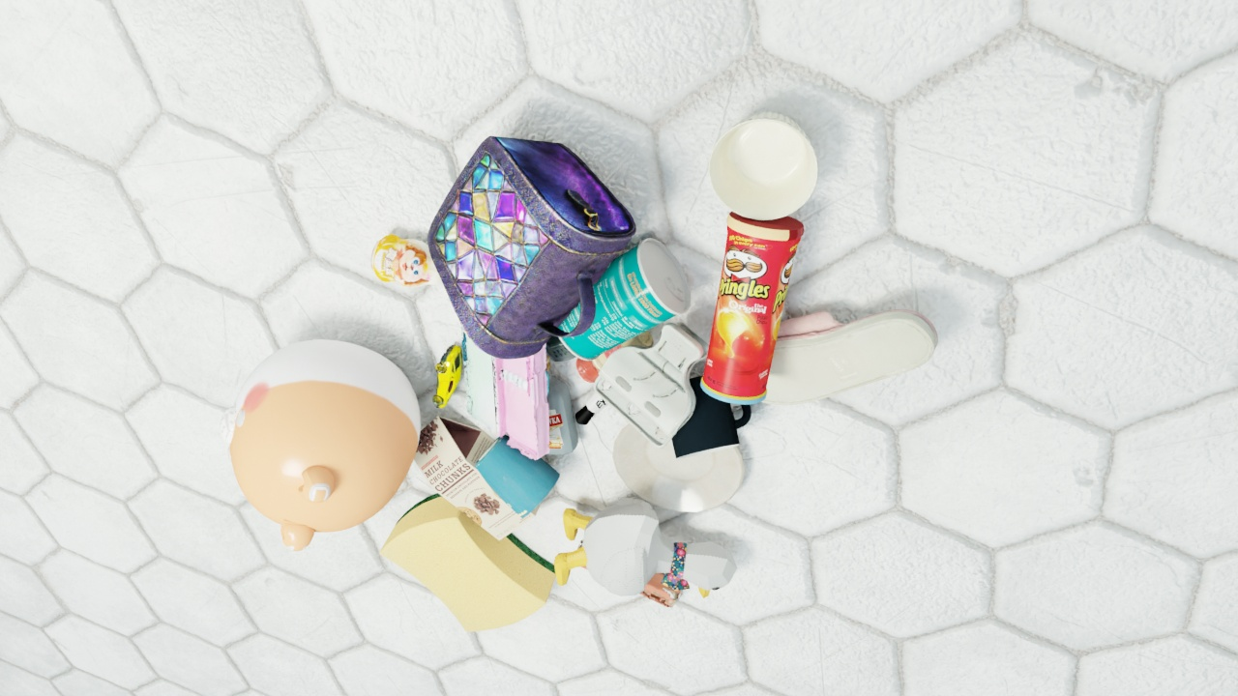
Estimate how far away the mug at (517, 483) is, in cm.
130.4
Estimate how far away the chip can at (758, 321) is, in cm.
103.3
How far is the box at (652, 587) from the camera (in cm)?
143.6
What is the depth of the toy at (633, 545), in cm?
131.8
